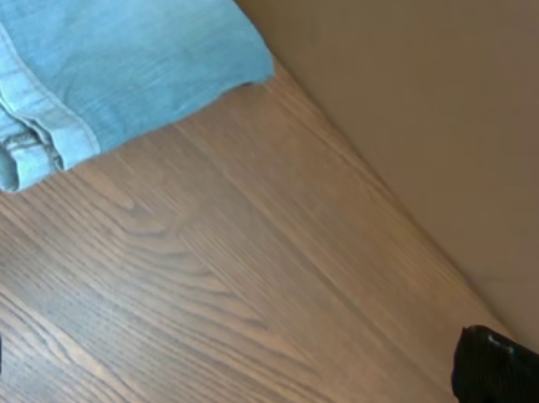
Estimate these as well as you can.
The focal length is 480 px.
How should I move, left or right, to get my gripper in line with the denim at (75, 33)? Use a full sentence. Relative to my fingers, the denim at (75, 33) is on my left.
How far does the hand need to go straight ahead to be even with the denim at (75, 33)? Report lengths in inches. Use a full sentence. The fingertips would draw even with the denim at (75, 33) after a forward move of 13.4in.
